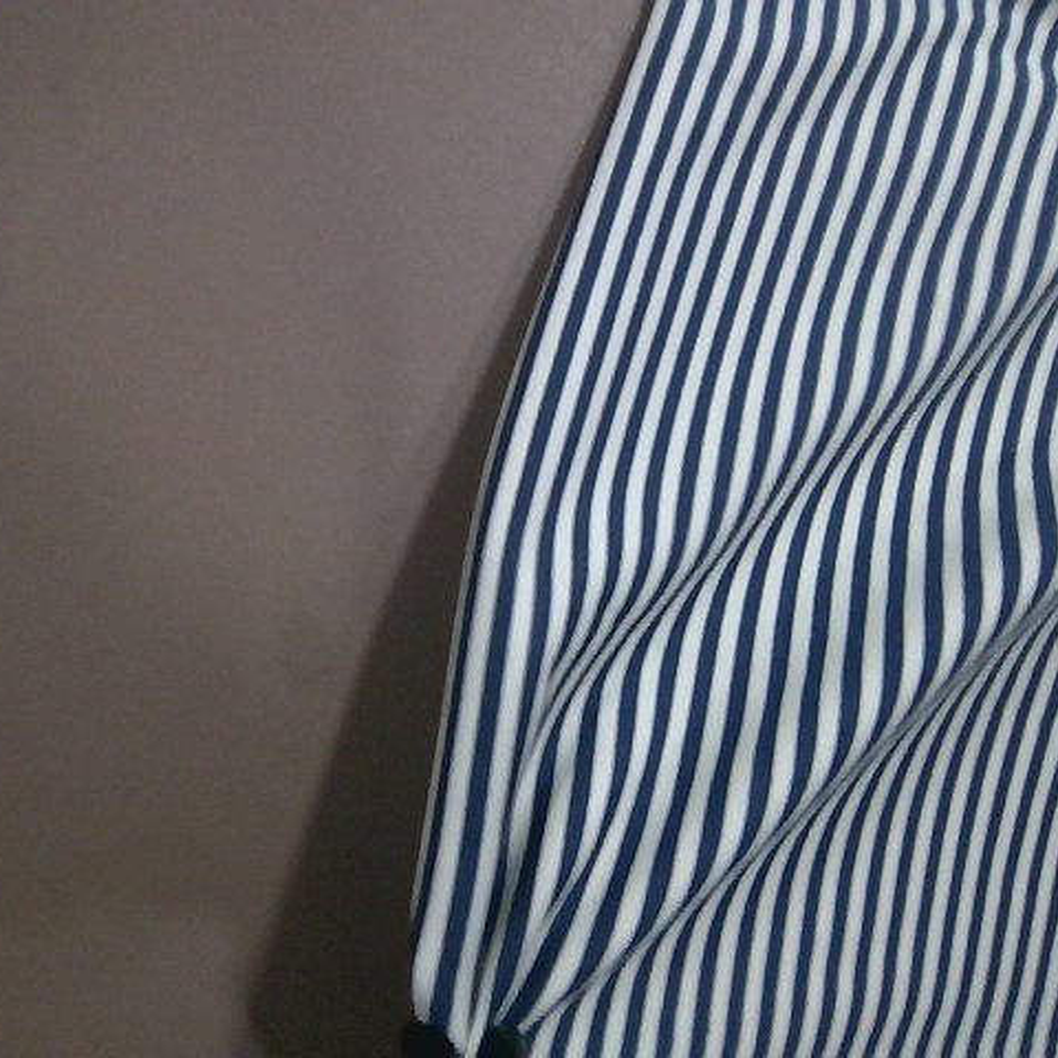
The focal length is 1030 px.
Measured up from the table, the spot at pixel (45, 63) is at 0.0 centimeters.
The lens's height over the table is 20.4 centimeters.
